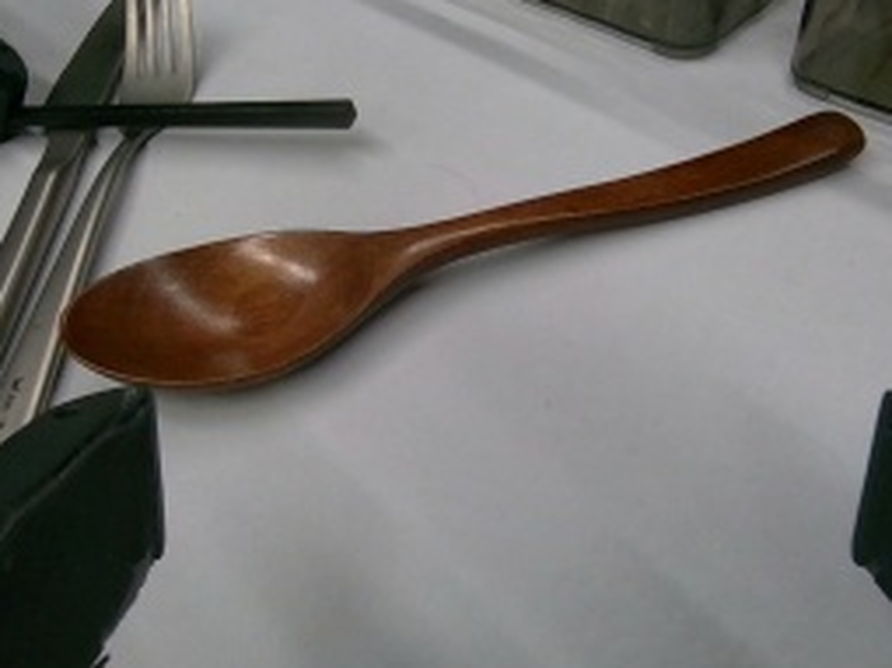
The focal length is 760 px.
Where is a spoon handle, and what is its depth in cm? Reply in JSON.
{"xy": [809, 148], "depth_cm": 17.2}
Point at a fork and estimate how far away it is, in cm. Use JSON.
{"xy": [159, 12], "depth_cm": 26.3}
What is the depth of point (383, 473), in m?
0.143
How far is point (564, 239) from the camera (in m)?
0.172
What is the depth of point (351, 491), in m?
0.142
